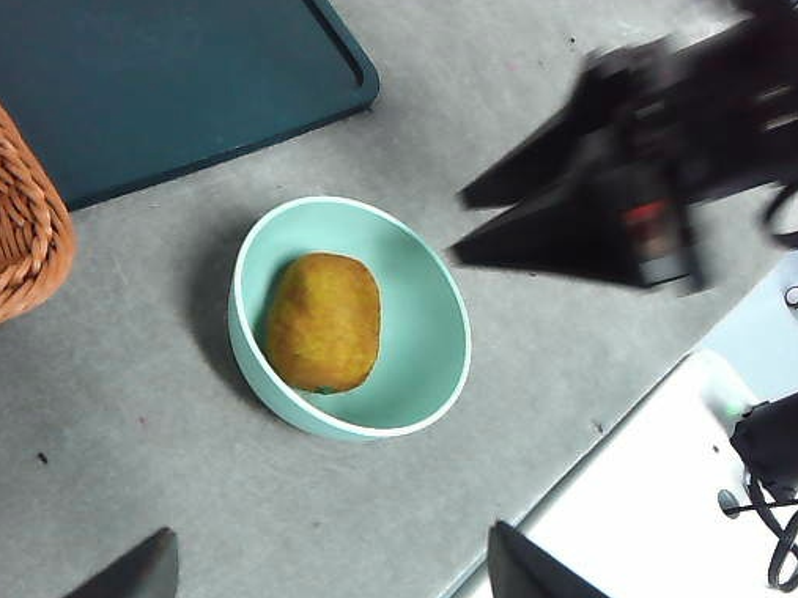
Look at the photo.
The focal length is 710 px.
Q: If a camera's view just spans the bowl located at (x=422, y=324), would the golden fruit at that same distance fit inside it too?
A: Yes
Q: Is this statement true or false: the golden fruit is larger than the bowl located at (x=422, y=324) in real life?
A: False
